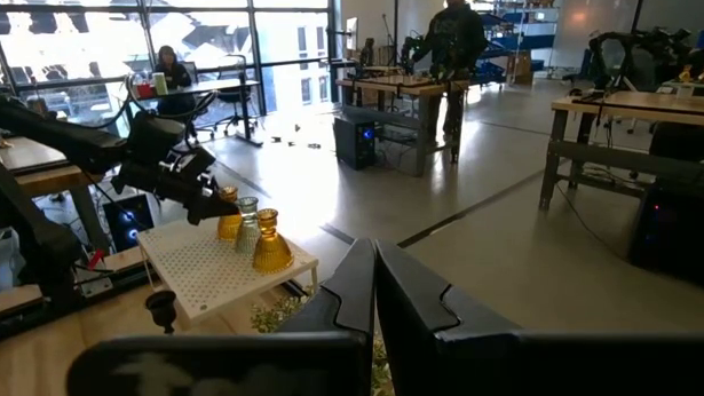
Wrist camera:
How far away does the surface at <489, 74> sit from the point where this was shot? 5.23 metres from the camera.
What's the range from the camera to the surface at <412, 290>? Depth: 0.07 metres.
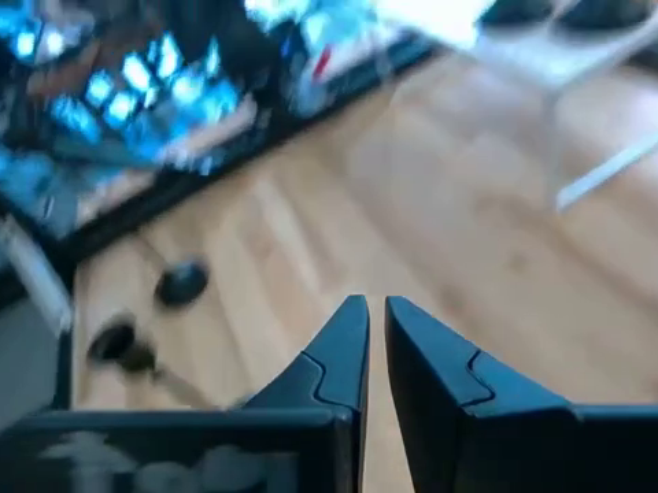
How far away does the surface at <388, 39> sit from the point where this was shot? 0.67 metres from the camera.
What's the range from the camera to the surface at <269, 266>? Depth: 0.50 metres.
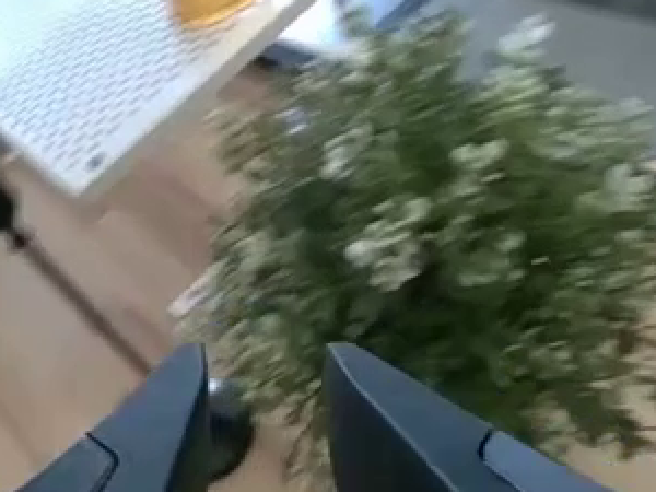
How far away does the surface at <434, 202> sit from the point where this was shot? 0.22 metres from the camera.
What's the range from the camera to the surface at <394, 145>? Depth: 0.23 metres.
